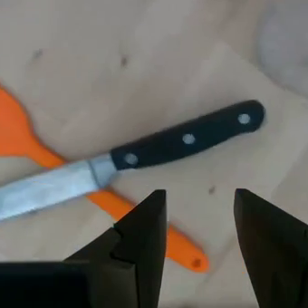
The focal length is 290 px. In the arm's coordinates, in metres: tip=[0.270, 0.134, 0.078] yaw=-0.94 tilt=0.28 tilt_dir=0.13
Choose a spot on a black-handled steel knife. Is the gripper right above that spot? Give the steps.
Black-handled steel knife: at (187, 140)
Where the gripper would land: (170, 164)
Offset right in the picture ≈ 0.009 m
Offset up in the picture ≈ 0.017 m
Picture right, in the arm's axes = (cos(yaw), sin(yaw)) = (cos(-0.94), sin(-0.94)) = (0.590, -0.808)
Picture up, in the arm's axes = (-sin(yaw), cos(yaw)) = (0.808, 0.590)
Move = offset right × picture right + offset up × picture up = 0.009 × (0.590, -0.808) + 0.017 × (0.808, 0.590) = (0.019, 0.003) m
New position = tip + move = (0.270, 0.134) + (0.019, 0.003) = (0.289, 0.137) m
Length of the move = √(0.019² + 0.003²) = 0.019 m
Lined up (within 0.02 m)? 0.019 < 0.02, so yes
